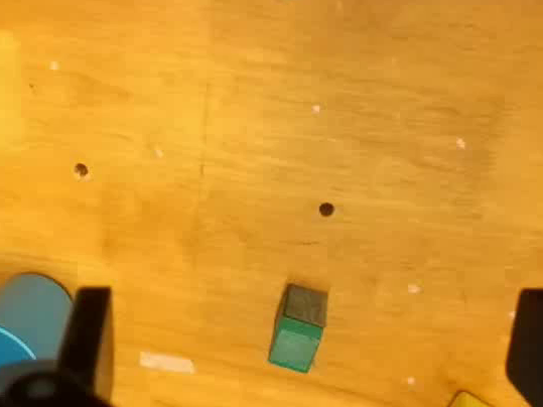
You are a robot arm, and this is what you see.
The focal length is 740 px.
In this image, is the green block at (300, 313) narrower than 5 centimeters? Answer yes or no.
yes

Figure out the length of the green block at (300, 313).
5.3 centimeters

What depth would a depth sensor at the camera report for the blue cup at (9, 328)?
46.3 centimeters

